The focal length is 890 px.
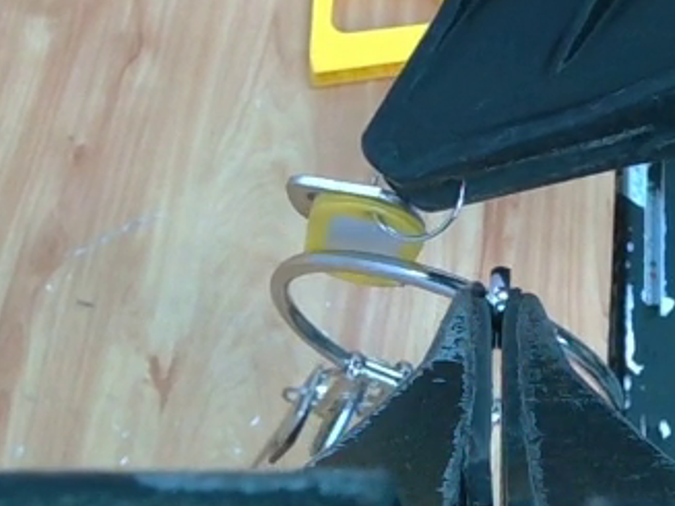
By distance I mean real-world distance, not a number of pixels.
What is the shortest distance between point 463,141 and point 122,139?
1.051 feet

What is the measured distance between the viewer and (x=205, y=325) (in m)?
0.42

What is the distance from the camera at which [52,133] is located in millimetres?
439

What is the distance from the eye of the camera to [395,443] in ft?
0.29

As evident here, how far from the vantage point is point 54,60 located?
45.0cm

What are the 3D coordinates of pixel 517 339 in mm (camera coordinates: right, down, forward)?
(24, 12, 118)

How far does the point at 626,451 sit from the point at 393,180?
0.08 m

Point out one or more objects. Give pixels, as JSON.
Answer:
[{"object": "thin silver keyring", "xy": [314, 283]}]

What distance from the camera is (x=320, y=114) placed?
45.3cm

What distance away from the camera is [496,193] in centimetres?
15.6

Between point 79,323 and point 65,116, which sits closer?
point 79,323

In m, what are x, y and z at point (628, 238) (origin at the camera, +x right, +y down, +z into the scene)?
(0.151, -0.007, 0.447)

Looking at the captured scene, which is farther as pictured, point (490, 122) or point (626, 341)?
point (626, 341)

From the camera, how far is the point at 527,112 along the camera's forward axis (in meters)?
0.14

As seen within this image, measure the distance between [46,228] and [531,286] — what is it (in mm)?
223

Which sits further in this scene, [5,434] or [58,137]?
[58,137]

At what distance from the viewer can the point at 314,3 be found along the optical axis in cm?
45.7

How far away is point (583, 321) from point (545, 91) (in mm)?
310
